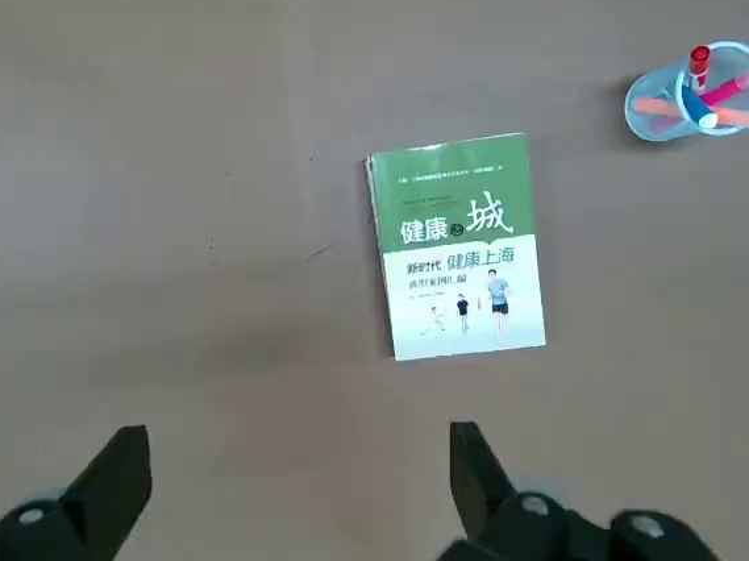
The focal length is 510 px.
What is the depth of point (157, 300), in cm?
63.4
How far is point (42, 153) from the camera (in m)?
0.620
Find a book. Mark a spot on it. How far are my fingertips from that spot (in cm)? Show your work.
Where the fingertips would meet: pixel (304, 425), depth ≈ 15.6 cm
Book: pixel (452, 204), depth ≈ 57.1 cm
Forward = object depth - fingertip depth = 57.1 - 15.6 = 41.5 cm
Right of the fingertips ≈ 14.3 cm
Down from the fingertips ≈ -10.2 cm
Total distance = √(forward² + right² + down²) = √(41.5² + 14.3² + (-10.2)²) = 45.1 cm
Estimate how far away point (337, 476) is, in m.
0.648
